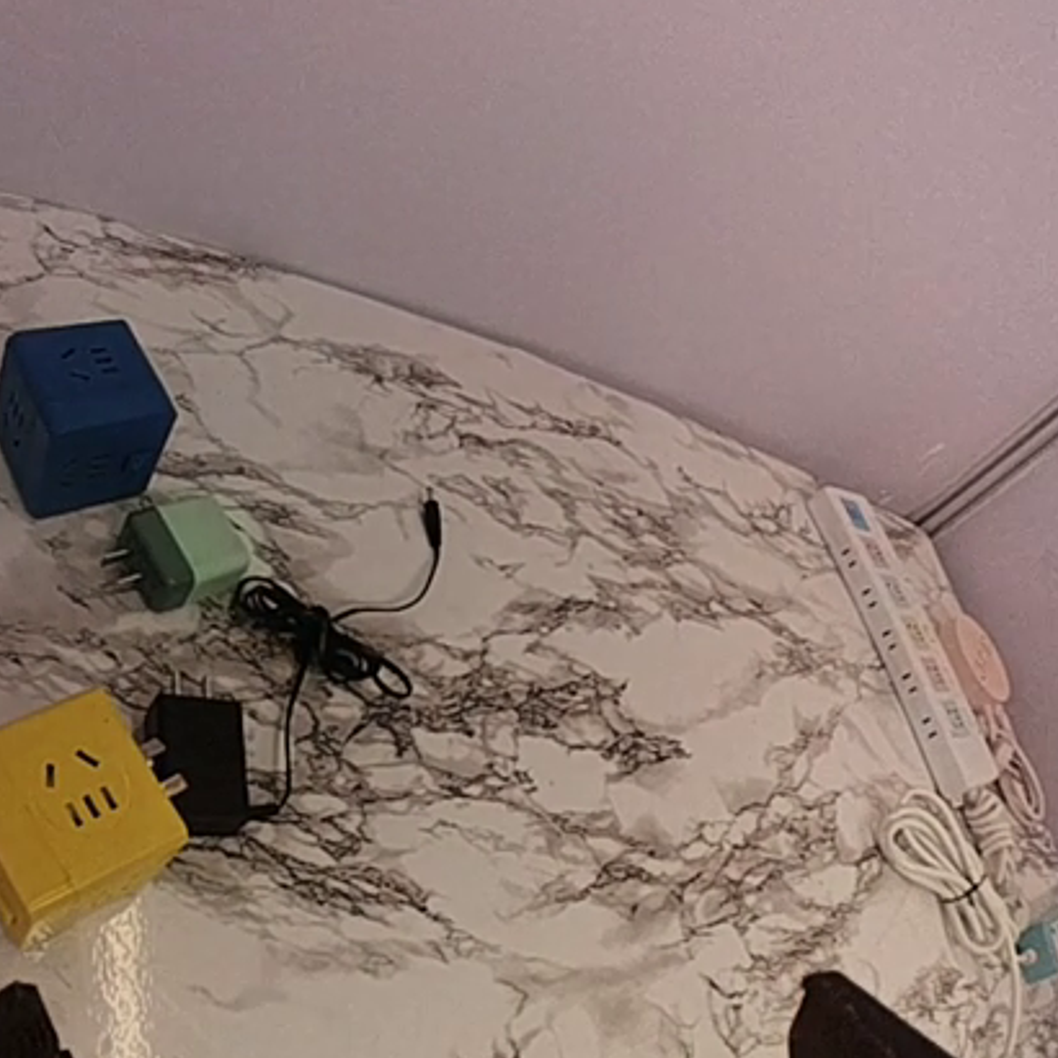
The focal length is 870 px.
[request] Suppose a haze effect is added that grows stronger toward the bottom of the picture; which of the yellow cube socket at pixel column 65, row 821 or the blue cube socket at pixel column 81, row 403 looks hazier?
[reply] the yellow cube socket
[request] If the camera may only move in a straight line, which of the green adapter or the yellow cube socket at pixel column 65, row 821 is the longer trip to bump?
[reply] the green adapter
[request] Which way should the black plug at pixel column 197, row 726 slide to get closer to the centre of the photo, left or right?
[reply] right
